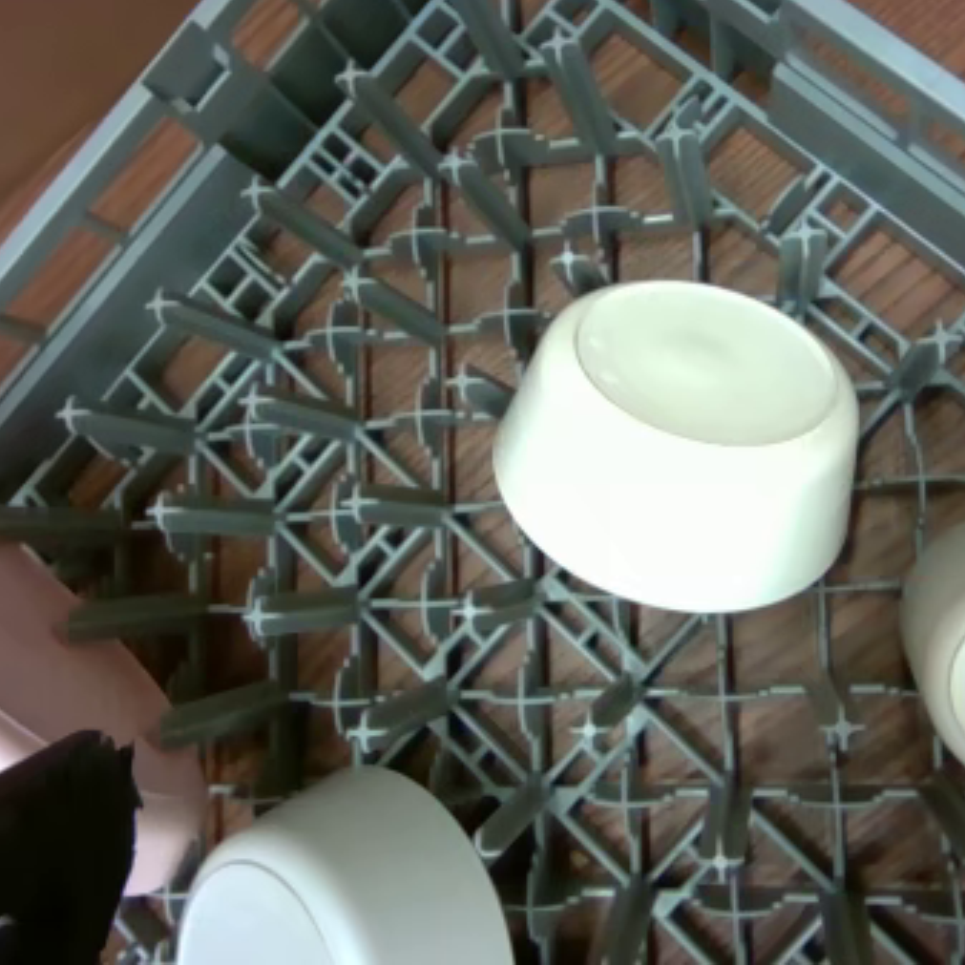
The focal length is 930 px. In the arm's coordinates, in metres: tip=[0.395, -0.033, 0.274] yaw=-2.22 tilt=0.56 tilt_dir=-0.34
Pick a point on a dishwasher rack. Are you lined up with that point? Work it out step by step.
Dishwasher rack: at (373, 221)
Spot straight below the gripper: (700, 608)
Gap right in the picture ~ -0.143 m
Gap up in the picture ~ 0.167 m
Picture right, in the arm's axes = (cos(yaw), sin(yaw)) = (cos(-2.22), sin(-2.22)) = (-0.605, -0.797)
Picture up, in the arm's axes = (-sin(yaw), cos(yaw)) = (0.797, -0.605)
Move = gap right * picture right + gap up * picture up = -0.143 * (-0.605, -0.797) + 0.167 * (0.797, -0.605) = (0.220, 0.013) m
Target = tip + move = (0.395, -0.033) + (0.220, 0.013) = (0.615, -0.020) m
Length of the move = sqrt(0.220**2 + 0.013**2) = 0.220 m
Lined up (within 0.02 m)? 0.220 >= 0.02, so no
